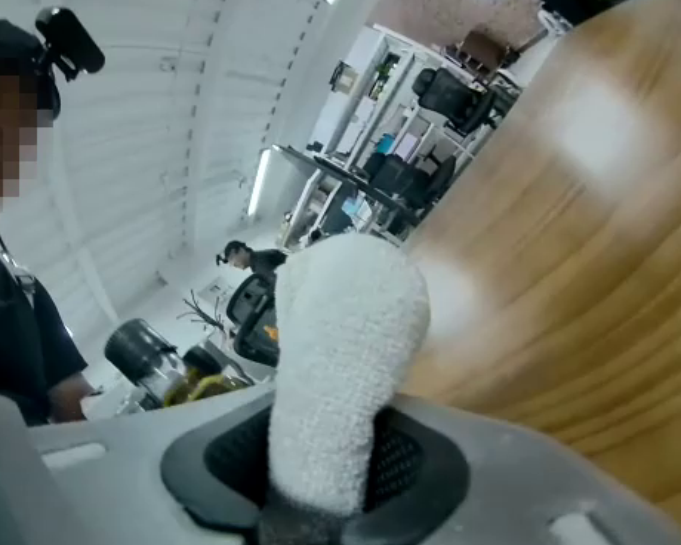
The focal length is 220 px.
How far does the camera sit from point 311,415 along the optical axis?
73 millimetres

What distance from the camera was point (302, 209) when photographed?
384.3 cm

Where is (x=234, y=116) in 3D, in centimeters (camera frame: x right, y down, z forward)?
(-131.8, -201.2, 233.4)

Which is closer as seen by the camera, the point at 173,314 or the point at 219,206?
the point at 173,314

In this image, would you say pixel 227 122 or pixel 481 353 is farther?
pixel 227 122

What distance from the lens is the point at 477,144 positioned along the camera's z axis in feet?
7.683

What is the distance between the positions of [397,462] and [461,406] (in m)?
0.085

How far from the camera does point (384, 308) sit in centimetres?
7.8

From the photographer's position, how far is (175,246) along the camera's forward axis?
2.808 meters

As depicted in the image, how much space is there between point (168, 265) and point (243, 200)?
183.0 cm

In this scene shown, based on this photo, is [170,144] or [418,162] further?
[418,162]

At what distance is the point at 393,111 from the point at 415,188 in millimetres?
2628

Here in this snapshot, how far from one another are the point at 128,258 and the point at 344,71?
3.618m

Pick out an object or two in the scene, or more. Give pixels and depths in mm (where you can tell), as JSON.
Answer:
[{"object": "cloth", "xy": [341, 366], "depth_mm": 76}, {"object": "bottle", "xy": [159, 366]}]

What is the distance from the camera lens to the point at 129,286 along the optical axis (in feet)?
7.373

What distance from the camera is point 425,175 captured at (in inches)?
88.19

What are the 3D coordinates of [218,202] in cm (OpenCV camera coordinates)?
(-194.6, -114.1, 319.9)

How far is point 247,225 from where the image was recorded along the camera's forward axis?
405.2 cm
